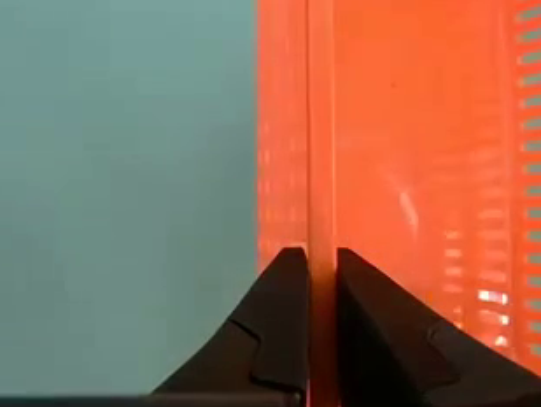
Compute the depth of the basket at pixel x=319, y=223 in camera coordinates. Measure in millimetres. 101
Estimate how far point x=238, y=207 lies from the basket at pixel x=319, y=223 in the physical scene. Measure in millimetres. 143
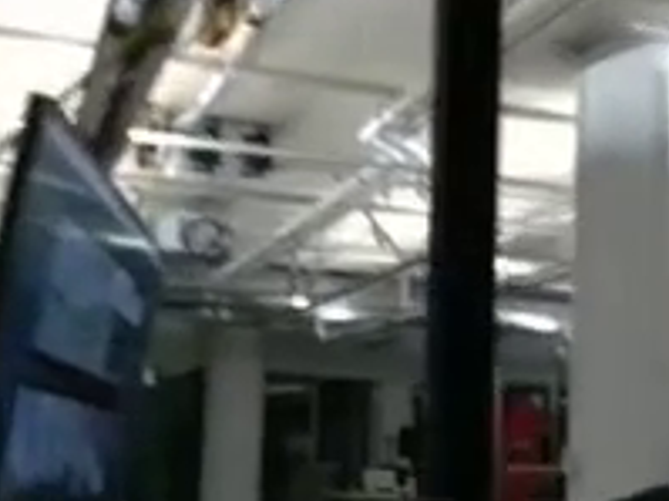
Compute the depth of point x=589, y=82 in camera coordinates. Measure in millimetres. 3431
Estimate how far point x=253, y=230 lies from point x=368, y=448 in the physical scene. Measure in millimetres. 1087
